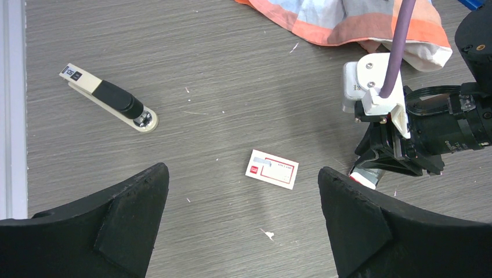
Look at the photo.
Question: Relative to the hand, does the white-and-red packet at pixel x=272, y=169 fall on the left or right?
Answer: right

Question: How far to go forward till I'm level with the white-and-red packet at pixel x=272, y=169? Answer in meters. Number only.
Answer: 0.111

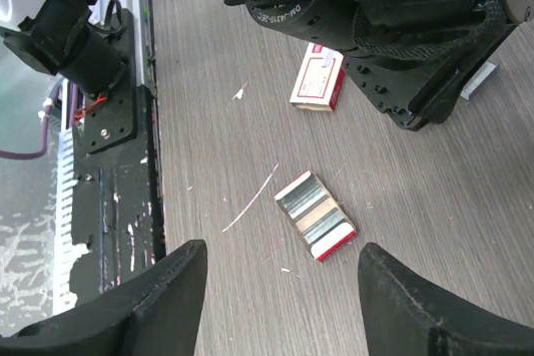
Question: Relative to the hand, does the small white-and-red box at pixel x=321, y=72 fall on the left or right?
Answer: right

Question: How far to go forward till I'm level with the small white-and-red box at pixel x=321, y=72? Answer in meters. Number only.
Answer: 0.260

